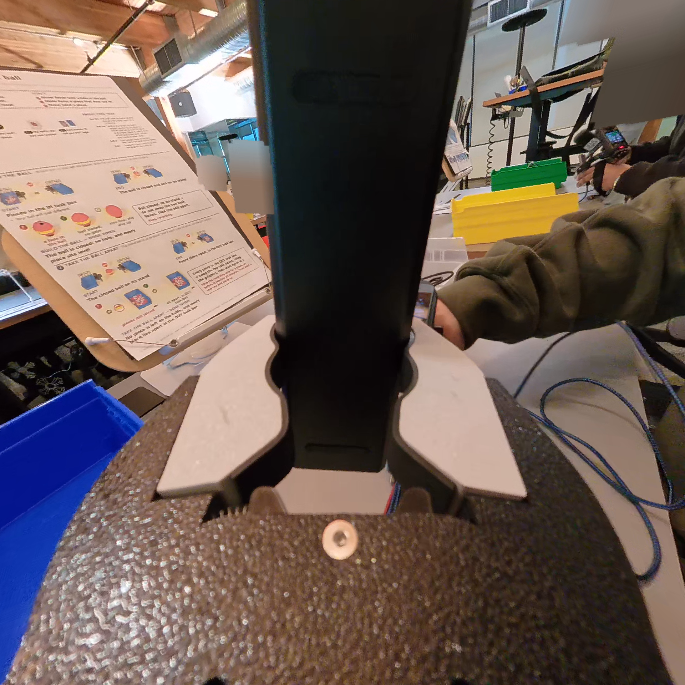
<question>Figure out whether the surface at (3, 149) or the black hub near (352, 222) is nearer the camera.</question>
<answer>The closer one is the black hub near (352, 222).</answer>
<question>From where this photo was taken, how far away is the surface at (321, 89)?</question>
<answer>Approximately 2.6 inches.</answer>
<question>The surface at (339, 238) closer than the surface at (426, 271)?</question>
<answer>yes</answer>
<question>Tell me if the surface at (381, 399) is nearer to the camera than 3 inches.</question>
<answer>no</answer>
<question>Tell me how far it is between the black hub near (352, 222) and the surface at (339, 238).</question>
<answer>That's roughly 0.2 inches.</answer>
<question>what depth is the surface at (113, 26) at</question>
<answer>Maybe 158.8 inches.</answer>
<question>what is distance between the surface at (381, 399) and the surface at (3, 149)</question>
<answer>~22.7 inches</answer>
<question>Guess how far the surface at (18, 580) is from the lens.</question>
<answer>The camera is 10.7 inches from the surface at (18, 580).</answer>
